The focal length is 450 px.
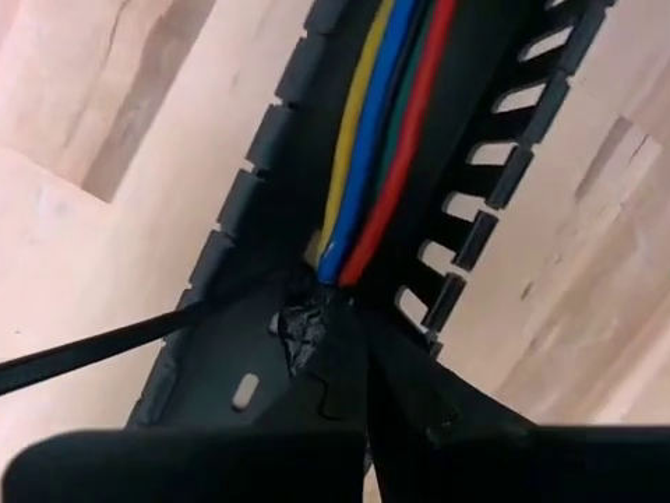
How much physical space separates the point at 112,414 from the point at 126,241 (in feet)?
0.185

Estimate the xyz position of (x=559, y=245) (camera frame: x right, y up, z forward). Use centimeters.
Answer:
(7.0, 0.2, 14.3)

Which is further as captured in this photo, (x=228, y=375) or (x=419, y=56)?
(x=228, y=375)

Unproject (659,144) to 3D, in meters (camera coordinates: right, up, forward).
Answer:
(0.099, 0.033, 0.140)

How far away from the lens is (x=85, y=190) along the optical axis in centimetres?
12.8

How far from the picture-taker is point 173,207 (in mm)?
131

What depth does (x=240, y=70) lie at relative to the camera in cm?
12.6

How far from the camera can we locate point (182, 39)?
12.4 cm

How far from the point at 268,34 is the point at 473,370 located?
12.0cm

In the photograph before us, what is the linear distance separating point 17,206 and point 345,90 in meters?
0.100

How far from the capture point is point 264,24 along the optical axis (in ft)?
0.409

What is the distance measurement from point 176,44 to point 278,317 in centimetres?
8.3

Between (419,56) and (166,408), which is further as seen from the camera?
(166,408)

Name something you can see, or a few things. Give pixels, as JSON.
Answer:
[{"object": "thin dark ziptie", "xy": [38, 366]}, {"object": "coloured cables", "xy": [367, 123]}]

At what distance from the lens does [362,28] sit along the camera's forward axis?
0.401 ft

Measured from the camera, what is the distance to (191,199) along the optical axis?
13.1 centimetres

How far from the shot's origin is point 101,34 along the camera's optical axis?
0.122m
